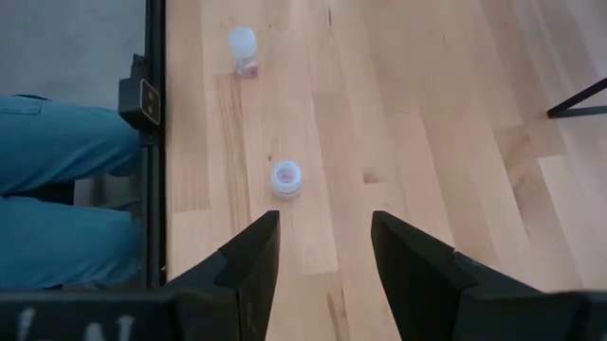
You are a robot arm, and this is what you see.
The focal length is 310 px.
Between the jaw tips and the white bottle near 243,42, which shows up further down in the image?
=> the jaw tips
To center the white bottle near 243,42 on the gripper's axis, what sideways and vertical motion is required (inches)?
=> left: 3.1 inches, up: 2.8 inches
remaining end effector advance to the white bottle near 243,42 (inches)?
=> 11.6 inches
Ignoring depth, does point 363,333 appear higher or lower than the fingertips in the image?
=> lower
